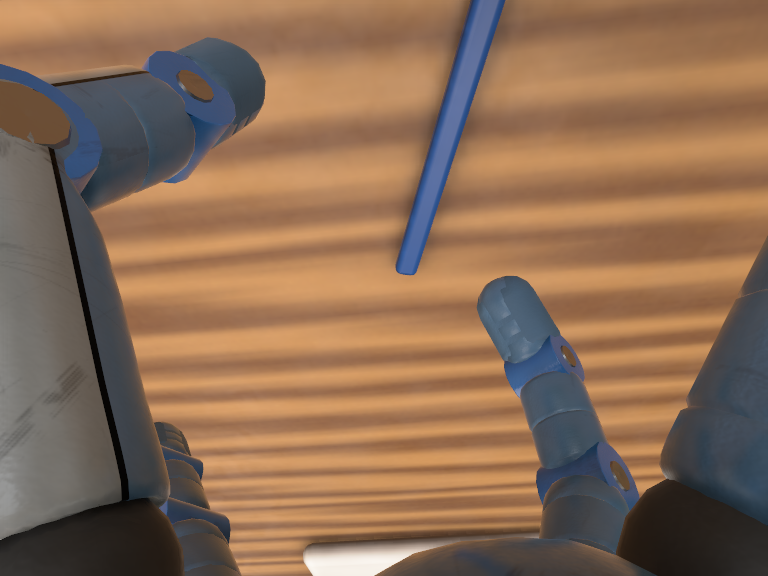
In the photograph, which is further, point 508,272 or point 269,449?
point 269,449

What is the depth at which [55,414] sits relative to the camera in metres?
0.046

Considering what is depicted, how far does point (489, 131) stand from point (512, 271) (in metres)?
0.095

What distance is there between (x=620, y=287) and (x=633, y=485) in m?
0.220

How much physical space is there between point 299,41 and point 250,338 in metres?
0.201

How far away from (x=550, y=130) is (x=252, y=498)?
45.2 centimetres

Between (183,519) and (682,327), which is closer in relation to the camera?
(183,519)

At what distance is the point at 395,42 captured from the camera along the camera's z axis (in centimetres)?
22.5

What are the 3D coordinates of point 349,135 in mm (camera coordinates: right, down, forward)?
(-17, -73, 255)

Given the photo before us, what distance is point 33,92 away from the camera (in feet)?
0.206

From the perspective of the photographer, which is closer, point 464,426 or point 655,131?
point 655,131

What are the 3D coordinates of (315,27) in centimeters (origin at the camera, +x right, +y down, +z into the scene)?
(-2.8, -10.8, 22.0)

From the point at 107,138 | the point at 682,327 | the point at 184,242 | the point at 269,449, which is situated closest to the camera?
the point at 107,138

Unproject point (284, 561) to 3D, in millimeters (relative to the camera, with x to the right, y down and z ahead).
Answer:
(-123, 339, 657)

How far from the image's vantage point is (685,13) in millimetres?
217

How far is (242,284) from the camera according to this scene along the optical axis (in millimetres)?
324

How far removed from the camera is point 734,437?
0.144 feet

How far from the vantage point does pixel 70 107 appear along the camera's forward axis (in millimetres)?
67

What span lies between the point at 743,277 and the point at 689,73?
14.9 cm

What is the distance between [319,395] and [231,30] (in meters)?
0.266

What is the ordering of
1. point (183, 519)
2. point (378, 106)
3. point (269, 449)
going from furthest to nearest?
point (269, 449) > point (378, 106) > point (183, 519)

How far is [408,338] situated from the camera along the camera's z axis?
14.16 inches

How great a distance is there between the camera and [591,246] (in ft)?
0.996
